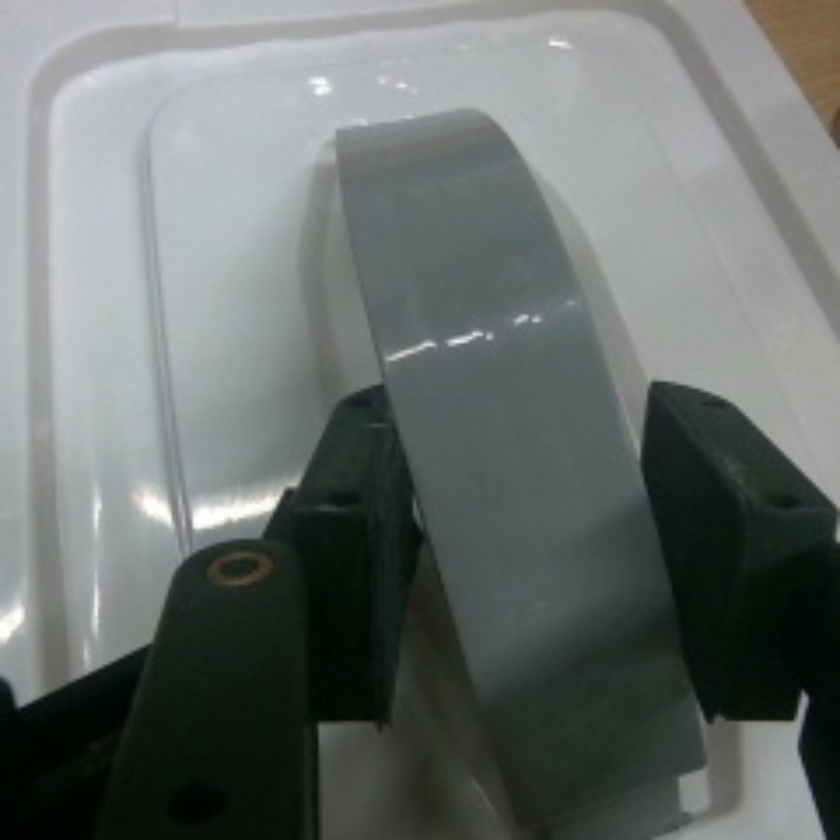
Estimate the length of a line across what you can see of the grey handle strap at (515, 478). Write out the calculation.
Real size ≈ 2.6 cm
Edges: (423, 505), (635, 445)
Size in pixels = √((635 - 423)² + (505 - 445)²) = 220 px
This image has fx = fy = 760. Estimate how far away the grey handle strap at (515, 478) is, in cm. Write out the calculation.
Distance from the camera = focal length × real size / size in pixels = 760 × 2.6 / 220 = 9.0 cm
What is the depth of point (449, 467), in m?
0.087
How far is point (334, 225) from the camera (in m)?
0.150
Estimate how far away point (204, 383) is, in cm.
13.3
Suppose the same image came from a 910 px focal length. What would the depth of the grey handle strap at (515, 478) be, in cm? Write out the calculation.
Distance from the camera = focal length × real size / size in pixels = 910 × 2.6 / 220 = 10.8 cm
